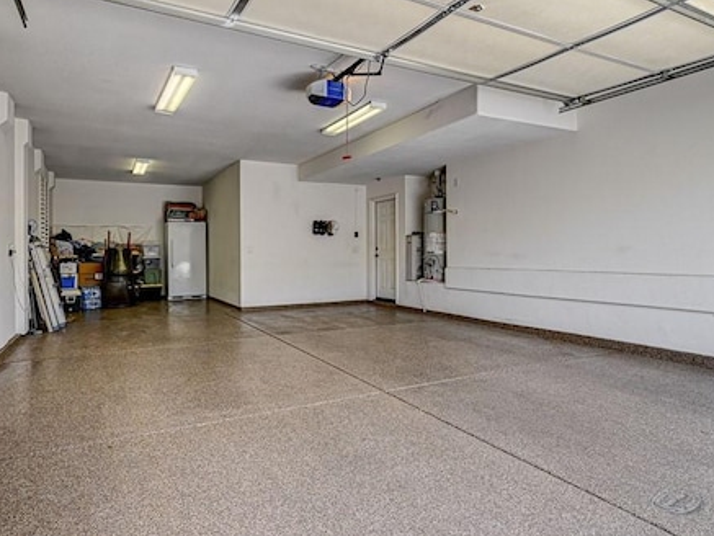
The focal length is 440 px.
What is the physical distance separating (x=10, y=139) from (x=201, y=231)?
218 inches

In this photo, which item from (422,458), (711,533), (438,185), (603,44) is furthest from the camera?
(438,185)

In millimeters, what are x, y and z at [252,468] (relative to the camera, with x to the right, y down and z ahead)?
(-541, 1020, 2167)

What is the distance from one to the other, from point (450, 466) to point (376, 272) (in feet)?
25.1

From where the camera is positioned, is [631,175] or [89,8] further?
[631,175]

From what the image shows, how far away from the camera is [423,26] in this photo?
3512 mm

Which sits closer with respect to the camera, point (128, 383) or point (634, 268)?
point (128, 383)

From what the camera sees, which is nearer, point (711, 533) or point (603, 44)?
point (711, 533)

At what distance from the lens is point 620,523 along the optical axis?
1.89 m

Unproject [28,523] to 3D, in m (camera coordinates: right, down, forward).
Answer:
(-1.32, 1.03, 1.60)

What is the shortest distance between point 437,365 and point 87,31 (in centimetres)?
429

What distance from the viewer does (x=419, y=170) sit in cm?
837

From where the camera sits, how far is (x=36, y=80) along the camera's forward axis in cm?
434

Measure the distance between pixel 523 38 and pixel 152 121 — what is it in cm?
465

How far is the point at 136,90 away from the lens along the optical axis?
15.6 feet

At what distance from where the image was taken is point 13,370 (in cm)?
374

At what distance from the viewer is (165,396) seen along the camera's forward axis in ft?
10.5

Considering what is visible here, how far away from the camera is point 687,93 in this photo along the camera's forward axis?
4868 mm

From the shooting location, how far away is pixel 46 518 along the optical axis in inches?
64.7

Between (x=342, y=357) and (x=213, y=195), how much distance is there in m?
6.98

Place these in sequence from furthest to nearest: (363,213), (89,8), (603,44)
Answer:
(363,213)
(603,44)
(89,8)

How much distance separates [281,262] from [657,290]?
612cm

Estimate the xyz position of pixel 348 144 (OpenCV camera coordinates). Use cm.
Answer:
(-19, -209, 760)
